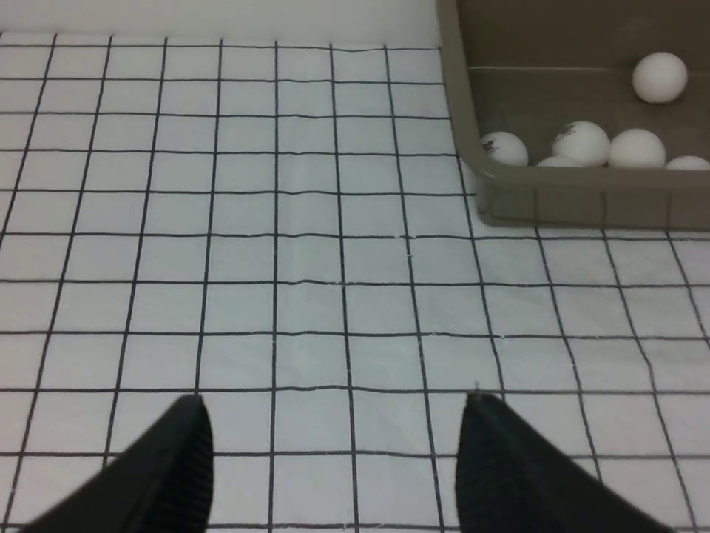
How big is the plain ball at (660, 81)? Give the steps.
Physical size ≈ 4.0 cm
Edge pixels: (660, 52), (660, 103)
Size in the image = 103 - 52 = 51 px
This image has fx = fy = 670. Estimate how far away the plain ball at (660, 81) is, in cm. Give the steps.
Depth = focal length × physical size / size in the image = 670 × 4.0 / 51 = 52.5 cm
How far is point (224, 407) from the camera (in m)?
0.414
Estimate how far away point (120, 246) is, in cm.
47.5
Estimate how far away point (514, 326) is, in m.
0.453
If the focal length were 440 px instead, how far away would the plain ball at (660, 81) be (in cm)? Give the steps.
Depth = focal length × physical size / size in the image = 440 × 4.0 / 51 = 34.5 cm
